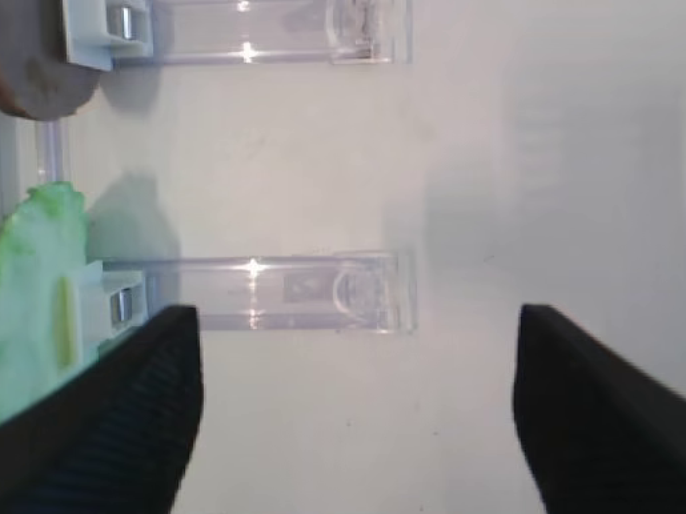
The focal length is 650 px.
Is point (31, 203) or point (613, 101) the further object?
point (613, 101)

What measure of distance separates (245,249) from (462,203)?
0.343 ft

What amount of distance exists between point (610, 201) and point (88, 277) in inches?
9.19

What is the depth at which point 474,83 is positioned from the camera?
28.7 cm

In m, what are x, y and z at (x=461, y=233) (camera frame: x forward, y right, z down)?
(0.299, 0.055, -0.011)

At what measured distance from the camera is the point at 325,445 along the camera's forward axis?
12.65 inches

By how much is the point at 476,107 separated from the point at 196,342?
0.207 meters

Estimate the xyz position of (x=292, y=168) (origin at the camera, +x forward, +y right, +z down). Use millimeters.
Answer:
(303, -24, -42)

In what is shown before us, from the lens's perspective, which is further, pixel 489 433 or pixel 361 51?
pixel 489 433

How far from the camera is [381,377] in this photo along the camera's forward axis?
0.313 metres

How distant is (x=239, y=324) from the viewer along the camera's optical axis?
317 mm

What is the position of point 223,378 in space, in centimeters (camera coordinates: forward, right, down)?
(32.2, -5.8, 5.9)

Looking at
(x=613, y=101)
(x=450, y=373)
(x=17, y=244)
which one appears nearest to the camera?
(x=17, y=244)

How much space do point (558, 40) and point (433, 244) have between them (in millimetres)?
106

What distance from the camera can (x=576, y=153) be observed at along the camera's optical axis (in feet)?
0.943

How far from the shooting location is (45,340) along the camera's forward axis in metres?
0.257

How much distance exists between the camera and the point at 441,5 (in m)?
0.283

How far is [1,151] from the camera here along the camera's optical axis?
1.035ft

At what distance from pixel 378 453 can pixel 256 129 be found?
0.540ft

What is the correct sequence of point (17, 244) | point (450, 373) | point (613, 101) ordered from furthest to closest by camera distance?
point (450, 373), point (613, 101), point (17, 244)

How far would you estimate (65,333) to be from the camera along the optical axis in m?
0.272

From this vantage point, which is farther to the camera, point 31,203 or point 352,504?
point 352,504

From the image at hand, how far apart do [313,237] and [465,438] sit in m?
0.119
